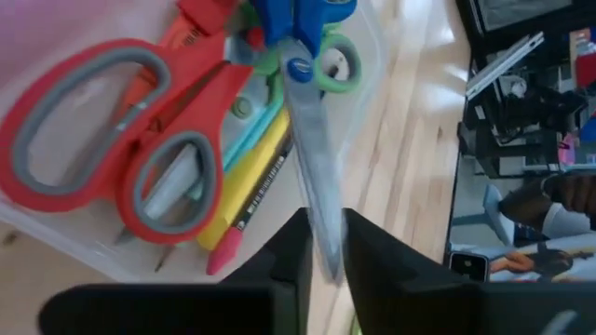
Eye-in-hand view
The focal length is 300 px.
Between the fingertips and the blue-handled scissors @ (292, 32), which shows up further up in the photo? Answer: The blue-handled scissors @ (292, 32)
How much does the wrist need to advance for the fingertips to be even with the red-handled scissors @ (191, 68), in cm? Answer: 3.4 cm
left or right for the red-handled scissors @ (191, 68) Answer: Left
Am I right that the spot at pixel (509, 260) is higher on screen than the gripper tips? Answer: No
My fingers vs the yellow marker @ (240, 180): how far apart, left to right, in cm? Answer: Left: 4.0 cm
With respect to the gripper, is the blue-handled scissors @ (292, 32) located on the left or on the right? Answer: Left
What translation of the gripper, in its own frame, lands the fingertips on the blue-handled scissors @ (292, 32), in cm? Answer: Left: 1.4 cm, then up: 6.7 cm, then forward: 4.3 cm
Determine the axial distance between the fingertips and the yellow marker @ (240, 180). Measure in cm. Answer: 4.1 cm
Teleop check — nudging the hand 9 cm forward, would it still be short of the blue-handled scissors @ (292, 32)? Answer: No
